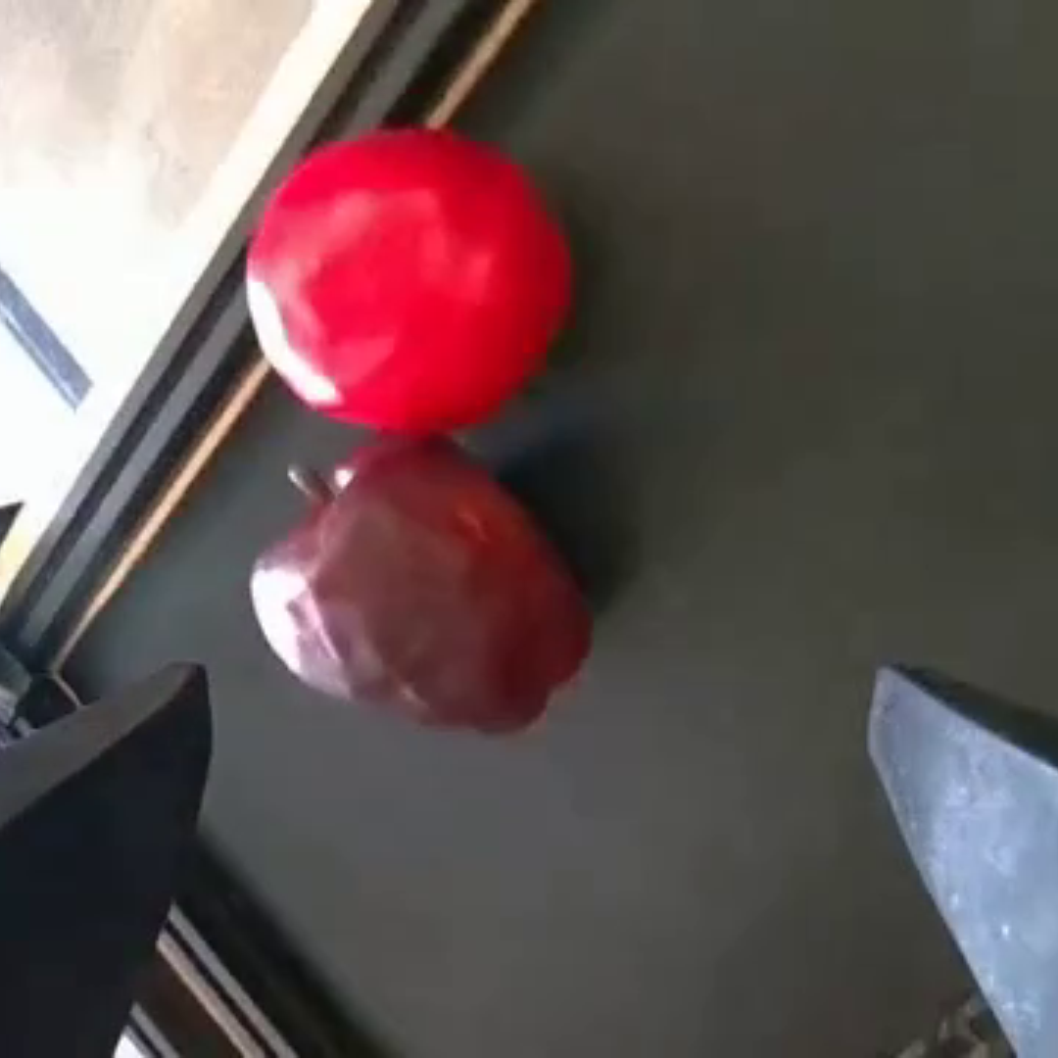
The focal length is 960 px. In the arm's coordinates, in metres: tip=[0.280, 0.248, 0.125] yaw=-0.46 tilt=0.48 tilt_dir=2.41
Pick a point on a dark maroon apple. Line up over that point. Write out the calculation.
Dark maroon apple: at (427, 592)
Where the gripper would land: (754, 510)
Offset right in the image ≈ -0.058 m
Offset up in the image ≈ -0.014 m
Image right, in the arm's axes = (cos(yaw), sin(yaw)) = (cos(-0.46), sin(-0.46)) = (0.896, -0.444)
Image up, in the arm's axes = (-sin(yaw), cos(yaw)) = (0.444, 0.896)
Move = offset right × image right + offset up × image up = -0.058 × (0.896, -0.444) + (-0.014) × (0.444, 0.896) = (-0.058, 0.013) m
New position = tip + move = (0.280, 0.248) + (-0.058, 0.013) = (0.222, 0.261) m
Distance to move = √((-0.058)² + 0.013²) = 0.059 m
Lined up before moving (within 0.02 m)? 0.059 ≥ 0.02, so no
